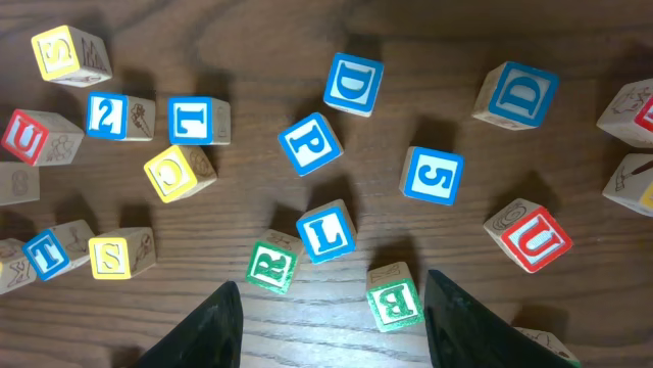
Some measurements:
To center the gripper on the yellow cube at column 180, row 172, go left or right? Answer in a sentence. Compared with the jaws, the yellow cube at column 180, row 172 is off to the left.
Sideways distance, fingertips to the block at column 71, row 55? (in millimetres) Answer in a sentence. The lateral move that lines the hand up with the block at column 71, row 55 is 168 millimetres to the left.
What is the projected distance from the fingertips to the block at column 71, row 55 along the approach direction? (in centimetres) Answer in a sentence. To be level with the block at column 71, row 55, the gripper must still advance 16.0 centimetres.
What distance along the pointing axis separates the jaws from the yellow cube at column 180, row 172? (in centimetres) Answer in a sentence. The forward offset of the yellow cube at column 180, row 172 from the gripper's fingertips along the gripper's axis is 12.7 centimetres.
